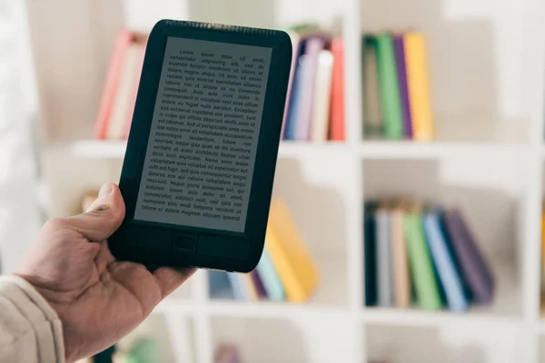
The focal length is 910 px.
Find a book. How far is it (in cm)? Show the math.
Location: (418, 86)
Edges: (413, 32), (423, 141)
Size in pixels = √((423 - 413)² + (141 - 32)²) = 109 px
Real size ≈ 22.2 cm
Distance = focal length × real size / size in pixels = 910 × 22.2 / 109 = 185.3 cm
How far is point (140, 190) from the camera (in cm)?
141.8
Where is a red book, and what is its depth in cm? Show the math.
Location: (112, 83)
Edges: (97, 138), (125, 30)
Size in pixels = √((125 - 97)² + (138 - 30)²) = 112 px
Real size ≈ 24.0 cm
Distance = focal length × real size / size in pixels = 910 × 24.0 / 112 = 195.0 cm
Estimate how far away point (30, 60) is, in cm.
193.3
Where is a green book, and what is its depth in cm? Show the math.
Location: (389, 87)
Edges: (383, 33), (394, 139)
Size in pixels = √((394 - 383)² + (139 - 33)²) = 107 px
Real size ≈ 21.9 cm
Distance = focal length × real size / size in pixels = 910 × 21.9 / 107 = 186.3 cm
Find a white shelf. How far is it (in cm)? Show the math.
Location: (327, 147)
Edges: (47, 147), (541, 151)
Size in pixels = √((541 - 47)² + (151 - 147)²) = 494 px
Real size ≈ 101.0 cm
Distance = focal length × real size / size in pixels = 910 × 101.0 / 494 = 186.1 cm
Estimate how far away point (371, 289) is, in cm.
195.4
